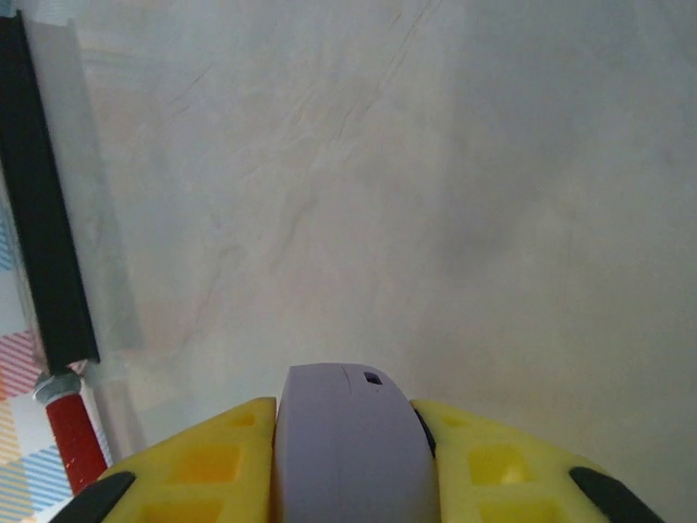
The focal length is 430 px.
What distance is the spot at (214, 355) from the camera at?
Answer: ~213 millimeters
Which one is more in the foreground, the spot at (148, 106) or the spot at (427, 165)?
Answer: the spot at (427, 165)
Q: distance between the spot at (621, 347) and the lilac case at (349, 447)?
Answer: ~52 millimeters
